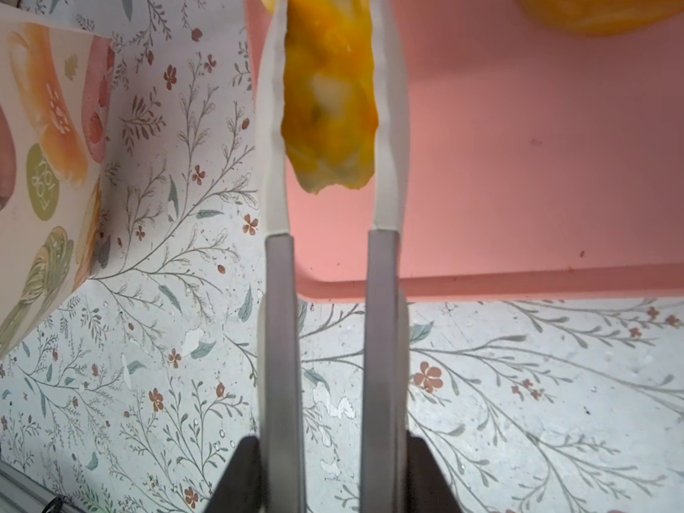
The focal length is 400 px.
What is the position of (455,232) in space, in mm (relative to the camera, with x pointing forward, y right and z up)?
(199, 56, 12)

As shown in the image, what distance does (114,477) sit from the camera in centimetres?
38.8

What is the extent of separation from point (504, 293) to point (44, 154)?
0.869 ft

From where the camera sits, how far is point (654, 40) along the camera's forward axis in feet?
0.498

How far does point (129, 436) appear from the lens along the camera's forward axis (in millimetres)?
371

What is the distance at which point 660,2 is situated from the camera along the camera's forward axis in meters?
0.131

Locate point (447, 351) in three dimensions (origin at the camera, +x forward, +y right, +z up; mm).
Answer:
(209, 54, -45)

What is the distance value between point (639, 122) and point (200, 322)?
28.8cm

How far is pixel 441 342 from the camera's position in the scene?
21.0 centimetres

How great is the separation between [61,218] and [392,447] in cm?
27.3

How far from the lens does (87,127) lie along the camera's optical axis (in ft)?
0.907

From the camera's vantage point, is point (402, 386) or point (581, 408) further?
point (581, 408)

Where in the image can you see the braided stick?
(327, 90)

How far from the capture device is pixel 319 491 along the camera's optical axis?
0.852 feet

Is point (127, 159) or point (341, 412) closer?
point (341, 412)

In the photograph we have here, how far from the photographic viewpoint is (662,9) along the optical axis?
13.5cm

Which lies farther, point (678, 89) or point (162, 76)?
point (162, 76)

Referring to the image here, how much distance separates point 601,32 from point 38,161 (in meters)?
0.290

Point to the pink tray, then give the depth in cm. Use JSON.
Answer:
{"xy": [633, 164], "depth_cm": 16.0}
